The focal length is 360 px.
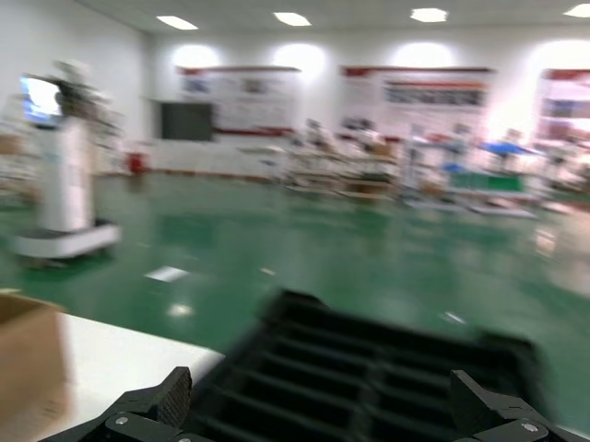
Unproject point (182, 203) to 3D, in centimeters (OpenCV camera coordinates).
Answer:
(-168.7, -28.6, 530.5)

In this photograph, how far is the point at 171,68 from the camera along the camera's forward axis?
23.842ft

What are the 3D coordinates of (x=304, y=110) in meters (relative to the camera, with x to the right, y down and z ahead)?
(0.145, -2.123, 6.810)

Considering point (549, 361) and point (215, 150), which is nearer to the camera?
point (549, 361)

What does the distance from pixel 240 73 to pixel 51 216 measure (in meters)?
5.124

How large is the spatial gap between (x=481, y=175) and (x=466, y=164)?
491mm

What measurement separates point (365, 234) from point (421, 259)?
2.845ft

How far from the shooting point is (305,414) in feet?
1.239

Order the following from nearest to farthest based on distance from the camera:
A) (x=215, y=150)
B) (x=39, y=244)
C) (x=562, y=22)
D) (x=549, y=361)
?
(x=549, y=361) < (x=39, y=244) < (x=562, y=22) < (x=215, y=150)

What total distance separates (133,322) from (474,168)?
5.606 metres

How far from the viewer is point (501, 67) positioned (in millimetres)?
5826

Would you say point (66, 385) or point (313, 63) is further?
point (313, 63)

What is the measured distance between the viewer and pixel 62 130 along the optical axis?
2.699m

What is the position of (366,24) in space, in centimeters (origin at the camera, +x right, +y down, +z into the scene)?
(122.8, -352.4, 633.9)

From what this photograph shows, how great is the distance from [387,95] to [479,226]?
9.631 feet

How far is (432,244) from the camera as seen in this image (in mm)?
3973

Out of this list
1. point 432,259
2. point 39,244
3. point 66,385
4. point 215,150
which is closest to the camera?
point 66,385

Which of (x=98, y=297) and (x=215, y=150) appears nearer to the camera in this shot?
(x=98, y=297)

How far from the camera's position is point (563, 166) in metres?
5.221

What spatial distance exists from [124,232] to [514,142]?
19.650ft

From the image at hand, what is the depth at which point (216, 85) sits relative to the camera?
7.103 meters

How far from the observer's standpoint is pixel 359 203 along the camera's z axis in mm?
5946

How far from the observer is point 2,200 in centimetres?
484.3
